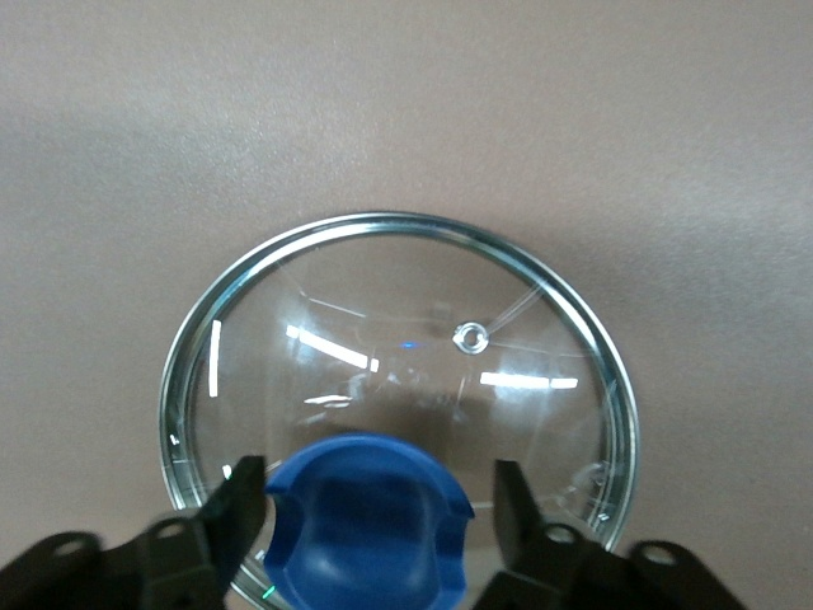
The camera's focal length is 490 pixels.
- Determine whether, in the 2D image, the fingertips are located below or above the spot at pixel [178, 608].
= above
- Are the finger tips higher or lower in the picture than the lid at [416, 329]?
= lower
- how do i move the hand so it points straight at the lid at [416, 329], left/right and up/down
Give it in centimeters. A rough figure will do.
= right: 1, then up: 5
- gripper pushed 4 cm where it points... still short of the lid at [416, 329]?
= no
